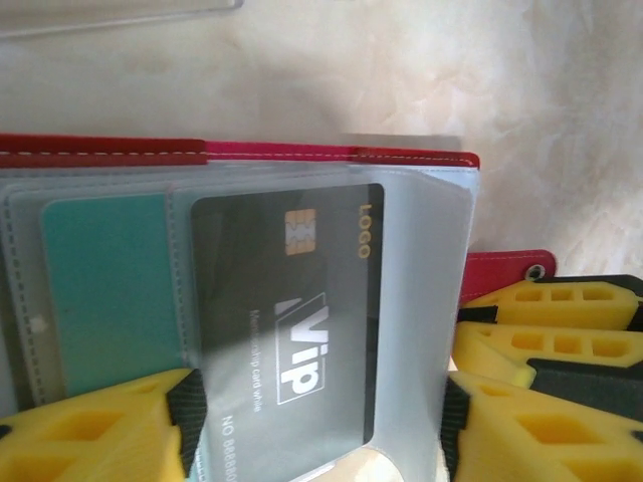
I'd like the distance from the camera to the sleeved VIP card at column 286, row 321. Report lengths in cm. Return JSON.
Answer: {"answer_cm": 10.2}
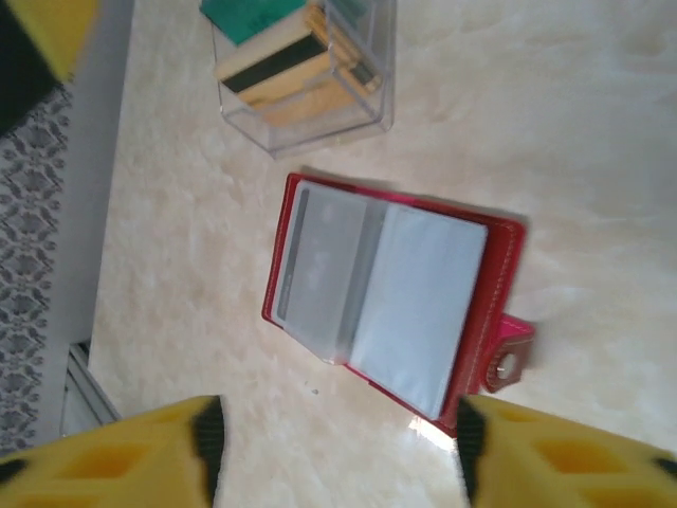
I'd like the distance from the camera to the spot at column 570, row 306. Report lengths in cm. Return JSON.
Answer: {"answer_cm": 16.6}
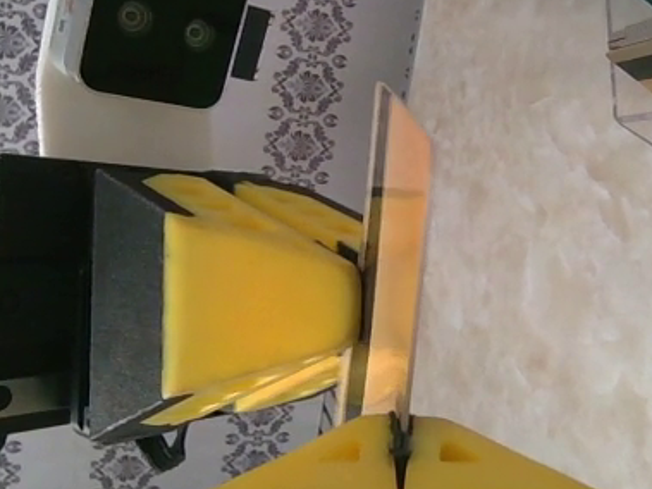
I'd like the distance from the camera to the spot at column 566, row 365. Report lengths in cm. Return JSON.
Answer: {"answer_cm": 34.7}
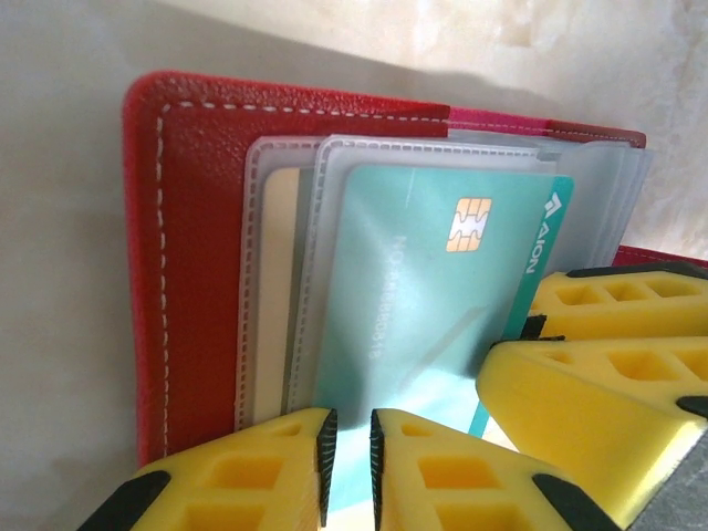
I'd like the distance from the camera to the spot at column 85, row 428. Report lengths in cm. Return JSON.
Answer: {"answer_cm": 7.0}
